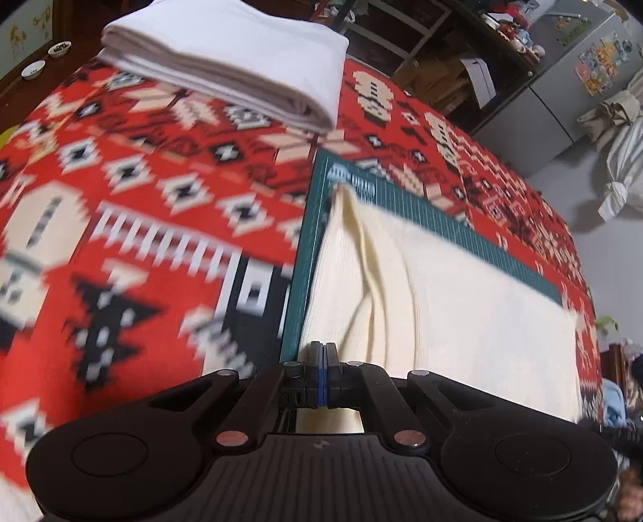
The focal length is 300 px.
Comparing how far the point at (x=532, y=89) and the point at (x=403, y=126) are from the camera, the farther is the point at (x=532, y=89).
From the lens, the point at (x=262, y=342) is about 0.162m away.
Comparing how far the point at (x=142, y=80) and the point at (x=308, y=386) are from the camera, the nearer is the point at (x=308, y=386).
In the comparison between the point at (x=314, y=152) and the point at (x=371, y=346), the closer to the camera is the point at (x=371, y=346).
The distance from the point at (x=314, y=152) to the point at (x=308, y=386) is 0.204m.
